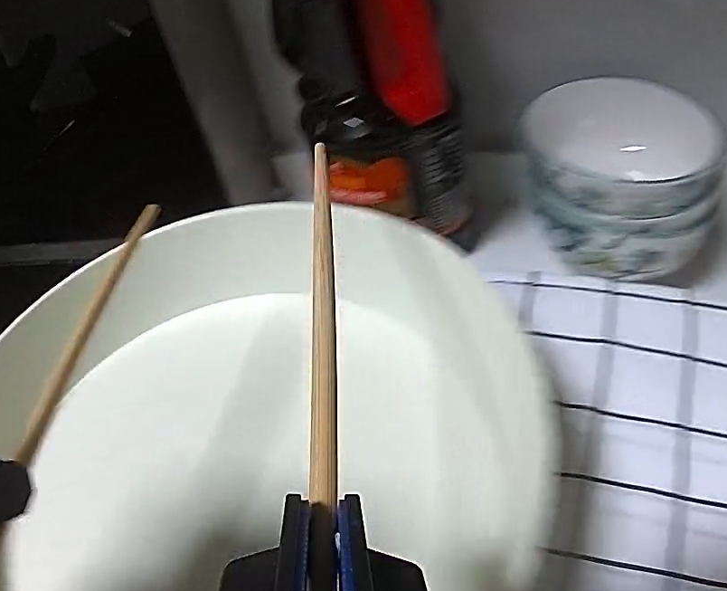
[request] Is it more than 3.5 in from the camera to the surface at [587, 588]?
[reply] yep
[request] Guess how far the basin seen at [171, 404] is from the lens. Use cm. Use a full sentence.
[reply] Looking through the camera, the basin seen at [171, 404] is about 27.8 cm away.
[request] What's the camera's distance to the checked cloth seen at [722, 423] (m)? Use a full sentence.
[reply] In camera coordinates, the checked cloth seen at [722, 423] has a depth of 0.236 m.
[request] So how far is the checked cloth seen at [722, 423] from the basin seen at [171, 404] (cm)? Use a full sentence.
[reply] The distance from the checked cloth seen at [722, 423] to the basin seen at [171, 404] is 28.8 cm.
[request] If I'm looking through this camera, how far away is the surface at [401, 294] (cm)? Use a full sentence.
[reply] The distance between the lens and the surface at [401, 294] is 27.9 cm.
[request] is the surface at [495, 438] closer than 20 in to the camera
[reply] yep
